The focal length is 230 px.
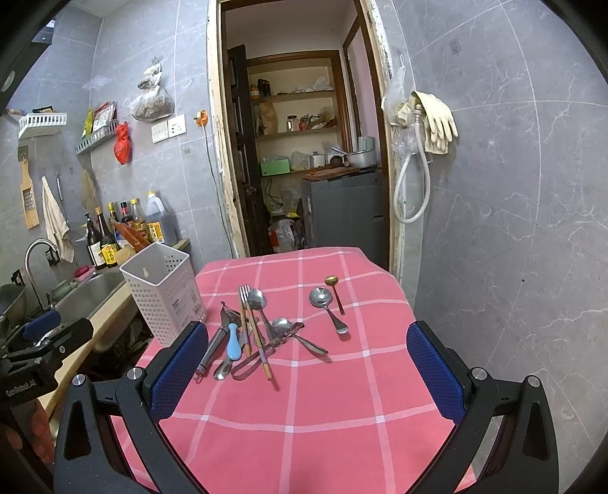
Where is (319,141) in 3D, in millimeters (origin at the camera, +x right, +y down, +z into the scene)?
(131, -1107, 2071)

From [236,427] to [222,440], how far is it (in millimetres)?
25

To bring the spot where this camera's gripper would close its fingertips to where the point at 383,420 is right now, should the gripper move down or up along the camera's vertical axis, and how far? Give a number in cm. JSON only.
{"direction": "down", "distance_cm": 14.6}

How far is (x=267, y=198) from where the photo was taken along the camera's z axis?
218.9 cm

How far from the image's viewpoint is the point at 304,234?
197.7cm

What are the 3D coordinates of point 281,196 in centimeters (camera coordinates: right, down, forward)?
(-22.5, -57.3, 217.4)

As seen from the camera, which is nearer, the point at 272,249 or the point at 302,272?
the point at 302,272

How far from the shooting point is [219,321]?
0.425m

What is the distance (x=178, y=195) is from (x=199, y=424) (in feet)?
3.021

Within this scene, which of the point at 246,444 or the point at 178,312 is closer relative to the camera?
the point at 246,444

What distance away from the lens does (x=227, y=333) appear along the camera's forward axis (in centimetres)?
36.8

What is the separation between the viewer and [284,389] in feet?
0.869

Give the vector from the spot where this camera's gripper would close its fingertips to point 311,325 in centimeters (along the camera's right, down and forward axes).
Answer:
(0.8, 7.8, 24.9)

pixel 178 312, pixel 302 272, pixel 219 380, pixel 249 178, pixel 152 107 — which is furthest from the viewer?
pixel 249 178

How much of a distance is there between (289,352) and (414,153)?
778 mm

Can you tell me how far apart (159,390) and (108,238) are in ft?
3.428

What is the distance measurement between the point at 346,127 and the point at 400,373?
6.857ft

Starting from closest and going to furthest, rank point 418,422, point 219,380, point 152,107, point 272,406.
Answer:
point 418,422
point 272,406
point 219,380
point 152,107

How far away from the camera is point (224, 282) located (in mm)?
549

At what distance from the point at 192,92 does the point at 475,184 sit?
110.3 cm

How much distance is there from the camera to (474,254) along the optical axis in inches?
24.28

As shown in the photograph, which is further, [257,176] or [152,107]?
[257,176]

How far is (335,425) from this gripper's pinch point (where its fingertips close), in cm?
17.4

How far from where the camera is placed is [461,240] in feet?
2.259

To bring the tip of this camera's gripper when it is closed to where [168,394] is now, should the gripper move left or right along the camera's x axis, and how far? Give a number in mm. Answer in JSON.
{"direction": "left", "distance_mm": 51}

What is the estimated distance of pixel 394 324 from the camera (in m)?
0.340

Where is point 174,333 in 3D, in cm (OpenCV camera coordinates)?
(-22.0, 12.8, 33.2)
